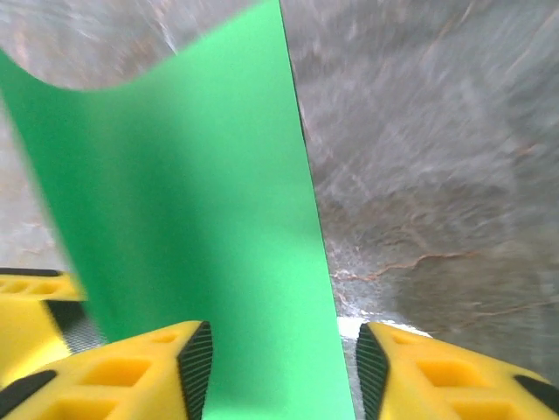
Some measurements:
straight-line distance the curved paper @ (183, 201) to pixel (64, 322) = 6.6 cm
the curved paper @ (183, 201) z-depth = 14.6 cm
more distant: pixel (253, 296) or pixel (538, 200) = pixel (253, 296)
